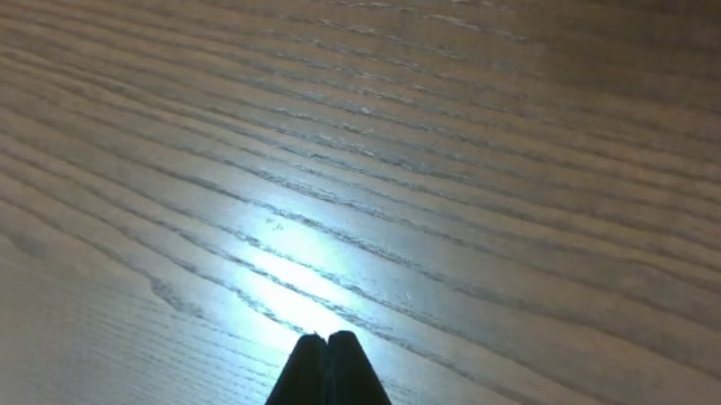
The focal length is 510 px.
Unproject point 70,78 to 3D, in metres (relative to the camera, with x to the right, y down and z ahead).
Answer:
(-0.122, -0.053, 0.201)

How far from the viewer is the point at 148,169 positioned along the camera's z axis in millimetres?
204

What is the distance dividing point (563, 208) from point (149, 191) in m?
0.159

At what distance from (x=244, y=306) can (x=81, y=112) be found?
108mm

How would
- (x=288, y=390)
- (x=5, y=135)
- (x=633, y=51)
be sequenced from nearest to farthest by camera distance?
(x=288, y=390)
(x=633, y=51)
(x=5, y=135)

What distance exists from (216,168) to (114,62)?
0.060 meters

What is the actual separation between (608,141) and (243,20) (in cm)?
12.7

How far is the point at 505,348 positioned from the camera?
187mm

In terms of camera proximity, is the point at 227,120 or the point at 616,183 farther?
the point at 227,120

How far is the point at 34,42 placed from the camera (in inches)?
7.90

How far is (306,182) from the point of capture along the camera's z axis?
18.8 centimetres

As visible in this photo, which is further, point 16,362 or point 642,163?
point 16,362

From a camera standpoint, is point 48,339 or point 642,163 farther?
point 48,339

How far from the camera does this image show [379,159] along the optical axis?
0.179 meters

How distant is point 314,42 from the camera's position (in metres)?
0.172

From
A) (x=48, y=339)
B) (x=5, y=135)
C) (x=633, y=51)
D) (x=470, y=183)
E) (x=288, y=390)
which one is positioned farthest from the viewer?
(x=48, y=339)

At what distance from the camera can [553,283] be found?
0.577ft

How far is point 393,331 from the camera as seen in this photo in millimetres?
197

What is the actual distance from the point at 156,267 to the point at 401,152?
12.2cm

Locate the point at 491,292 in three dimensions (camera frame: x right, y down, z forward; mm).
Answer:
(46, 31, 182)

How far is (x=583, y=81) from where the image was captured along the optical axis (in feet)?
0.510

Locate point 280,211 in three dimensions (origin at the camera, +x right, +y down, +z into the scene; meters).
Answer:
(-0.031, 0.003, 0.194)

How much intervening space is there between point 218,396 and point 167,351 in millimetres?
32
